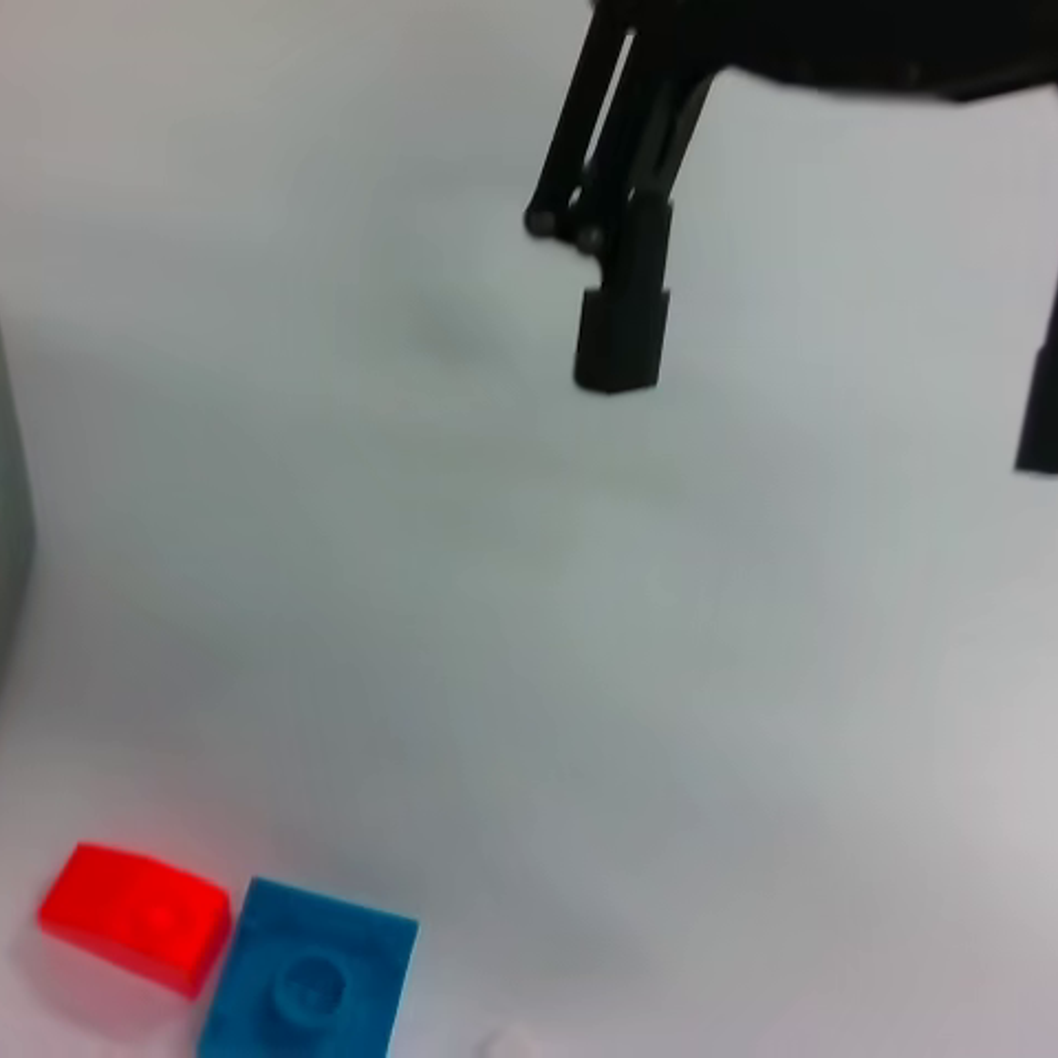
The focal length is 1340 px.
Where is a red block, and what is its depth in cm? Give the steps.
Pixel: (137, 915)
Edge pixels: (58, 874), (221, 951)
Apparent span = sqrt((221 - 58)^2 + (951 - 874)^2) = 180 px
True span ≈ 3.3 cm
Distance = focal length * true span / apparent span = 1340 * 3.3 / 180 = 24.6 cm
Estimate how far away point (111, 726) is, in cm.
27.2
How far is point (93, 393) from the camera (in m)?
0.318
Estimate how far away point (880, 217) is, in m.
0.371
